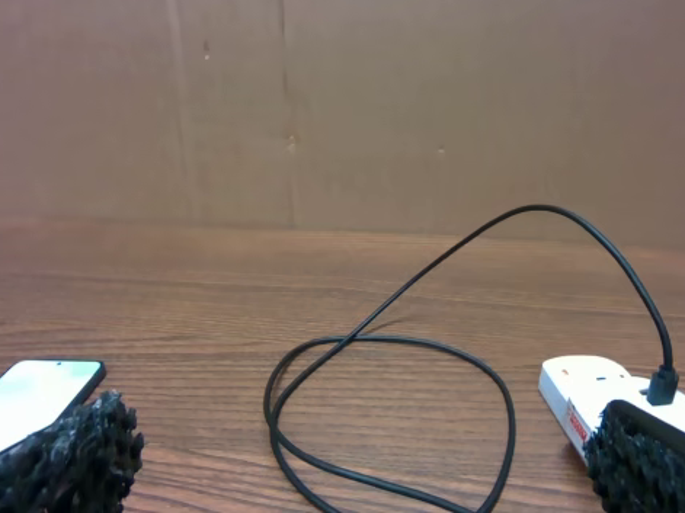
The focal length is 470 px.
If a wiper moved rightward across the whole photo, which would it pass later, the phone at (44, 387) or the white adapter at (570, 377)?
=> The white adapter.
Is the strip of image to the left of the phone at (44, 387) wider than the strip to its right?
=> No.
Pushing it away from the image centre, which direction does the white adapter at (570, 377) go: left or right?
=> Right.
